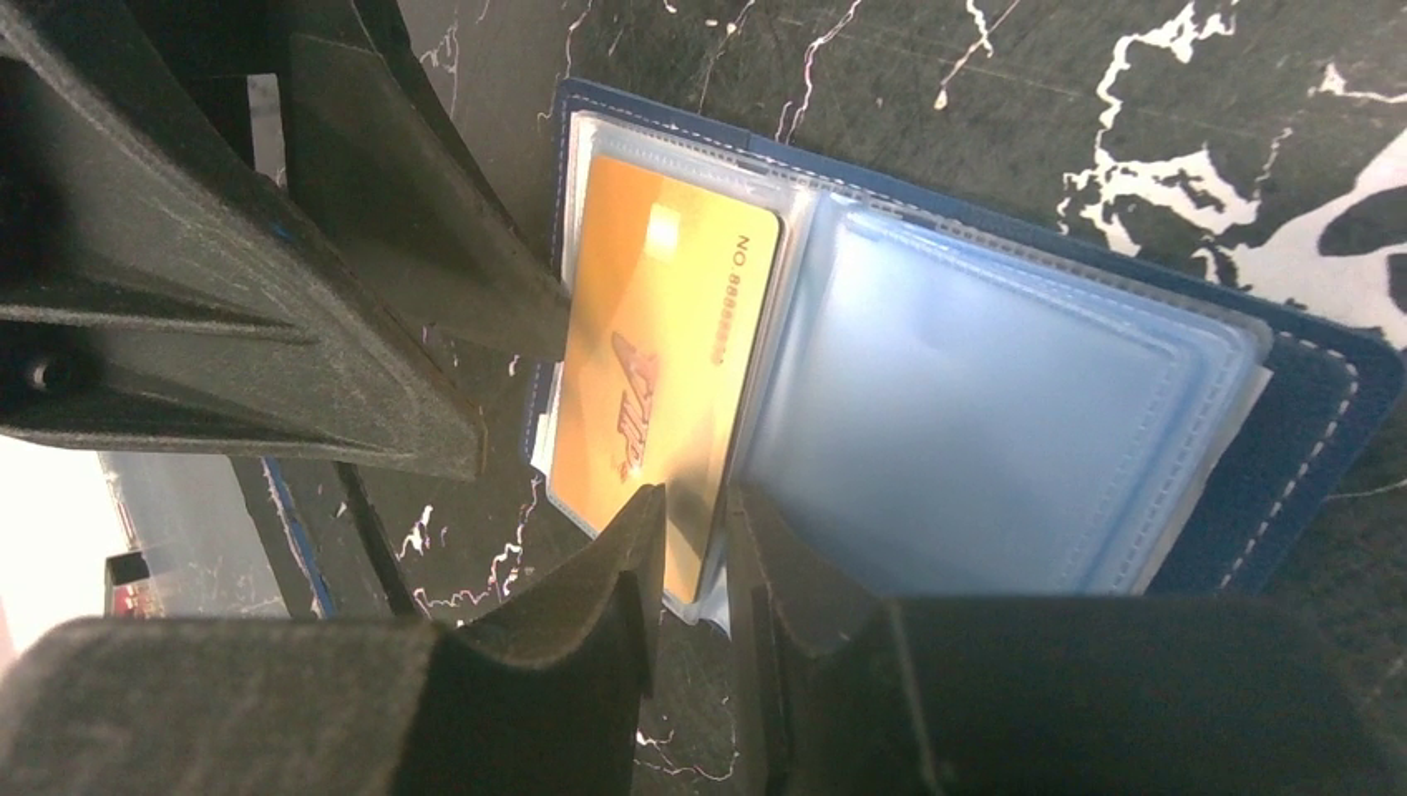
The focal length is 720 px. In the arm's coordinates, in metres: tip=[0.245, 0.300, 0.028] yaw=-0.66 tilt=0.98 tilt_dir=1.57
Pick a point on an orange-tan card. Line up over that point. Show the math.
Orange-tan card: at (676, 249)
Where the gripper would land: (691, 483)
Offset right in the image ≈ -0.002 m
Offset up in the image ≈ 0.049 m
Image right, in the arm's axes = (cos(yaw), sin(yaw)) = (cos(-0.66), sin(-0.66)) = (0.790, -0.613)
Image up, in the arm's axes = (-sin(yaw), cos(yaw)) = (0.613, 0.790)
Move = offset right × image right + offset up × image up = -0.002 × (0.790, -0.613) + 0.049 × (0.613, 0.790) = (0.028, 0.040) m
New position = tip + move = (0.245, 0.300) + (0.028, 0.040) = (0.273, 0.340) m
Distance to move = √(0.028² + 0.040²) = 0.049 m
Already lined up (within 0.02 m)? 0.049 ≥ 0.02, so no
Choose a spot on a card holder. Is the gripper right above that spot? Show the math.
Card holder: at (1213, 463)
Where the gripper would land: (691, 483)
Offset right in the image ≈ 0.091 m
Offset up in the image ≈ 0.018 m
Image right, in the arm's axes = (cos(yaw), sin(yaw)) = (cos(-0.66), sin(-0.66)) = (0.790, -0.613)
Image up, in the arm's axes = (-sin(yaw), cos(yaw)) = (0.613, 0.790)
Move = offset right × image right + offset up × image up = 0.091 × (0.790, -0.613) + 0.018 × (0.613, 0.790) = (0.083, -0.042) m
New position = tip + move = (0.245, 0.300) + (0.083, -0.042) = (0.328, 0.258) m
Distance to move = √(0.083² + (-0.042)²) = 0.093 m
Lined up (within 0.02 m)? 0.093 ≥ 0.02, so no
